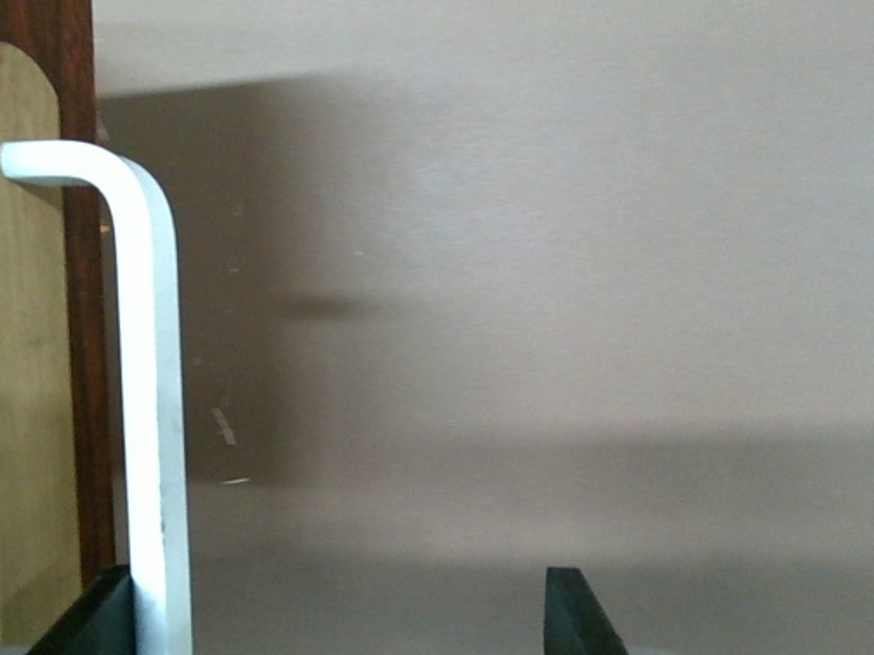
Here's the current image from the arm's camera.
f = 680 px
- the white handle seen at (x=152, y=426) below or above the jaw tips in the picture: Above
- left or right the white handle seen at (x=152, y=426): Left
